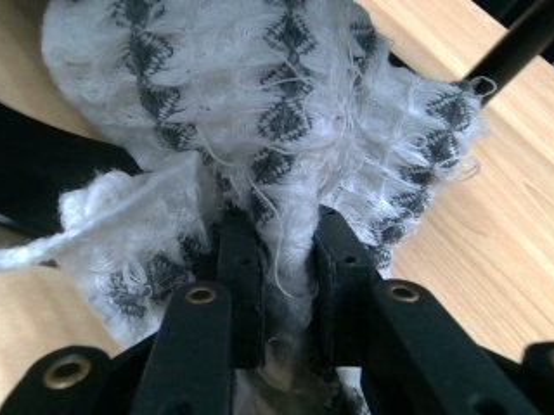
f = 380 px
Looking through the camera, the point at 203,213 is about 8.9 cm away.
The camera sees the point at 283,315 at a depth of 8.3 cm.
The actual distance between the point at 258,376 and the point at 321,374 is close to 1.4 cm.
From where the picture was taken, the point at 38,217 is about 8.5 cm away.
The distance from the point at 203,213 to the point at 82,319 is 3.5 cm.
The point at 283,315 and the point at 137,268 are 3.4 cm apart.
